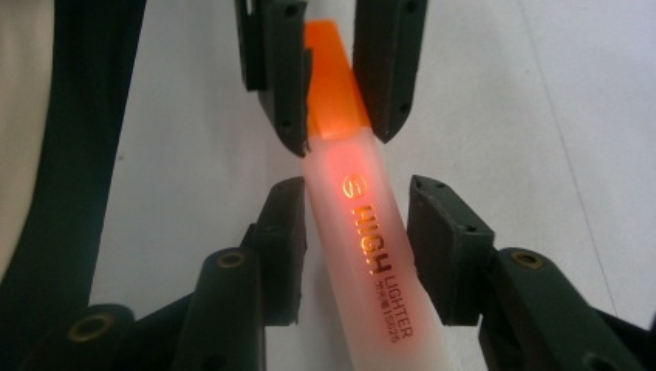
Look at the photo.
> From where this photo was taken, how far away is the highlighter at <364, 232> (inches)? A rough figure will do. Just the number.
4
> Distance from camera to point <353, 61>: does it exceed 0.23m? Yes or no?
No.
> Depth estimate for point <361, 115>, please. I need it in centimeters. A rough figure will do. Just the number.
10
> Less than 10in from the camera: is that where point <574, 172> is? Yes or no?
Yes.
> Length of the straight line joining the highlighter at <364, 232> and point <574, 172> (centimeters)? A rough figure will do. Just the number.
13
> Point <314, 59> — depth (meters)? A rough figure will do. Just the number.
0.10
